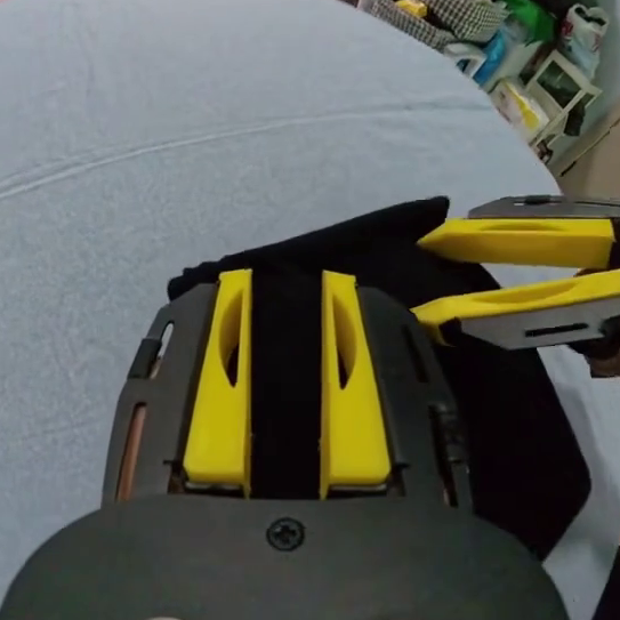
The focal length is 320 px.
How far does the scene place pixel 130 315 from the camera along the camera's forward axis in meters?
0.161

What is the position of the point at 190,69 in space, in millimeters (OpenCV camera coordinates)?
(-108, -221, 230)

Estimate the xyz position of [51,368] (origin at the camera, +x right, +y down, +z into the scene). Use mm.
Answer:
(-139, 35, 138)

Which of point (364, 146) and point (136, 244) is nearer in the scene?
point (136, 244)

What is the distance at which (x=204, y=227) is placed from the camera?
189 millimetres

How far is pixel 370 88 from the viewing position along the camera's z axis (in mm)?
285

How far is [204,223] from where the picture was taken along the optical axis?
0.190 metres

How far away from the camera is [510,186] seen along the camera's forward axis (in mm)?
296

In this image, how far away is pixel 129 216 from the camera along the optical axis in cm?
17.6

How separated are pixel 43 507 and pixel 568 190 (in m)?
2.432

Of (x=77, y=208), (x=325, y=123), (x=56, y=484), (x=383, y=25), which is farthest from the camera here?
(x=383, y=25)

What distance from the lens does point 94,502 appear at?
12.6cm

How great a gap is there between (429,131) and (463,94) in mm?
142

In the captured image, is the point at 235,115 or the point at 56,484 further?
the point at 235,115

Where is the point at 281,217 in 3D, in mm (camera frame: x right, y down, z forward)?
(-18, -61, 206)

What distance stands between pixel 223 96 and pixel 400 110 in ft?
0.584

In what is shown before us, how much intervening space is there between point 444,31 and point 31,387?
1.460 meters

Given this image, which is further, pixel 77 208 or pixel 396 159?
pixel 396 159

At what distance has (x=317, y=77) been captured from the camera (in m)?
0.269

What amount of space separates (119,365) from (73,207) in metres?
0.111

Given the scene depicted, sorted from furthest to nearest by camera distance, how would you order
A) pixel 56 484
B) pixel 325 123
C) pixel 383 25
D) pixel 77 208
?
pixel 383 25
pixel 325 123
pixel 77 208
pixel 56 484

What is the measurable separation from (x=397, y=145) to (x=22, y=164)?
316mm

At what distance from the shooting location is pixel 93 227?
6.58 inches
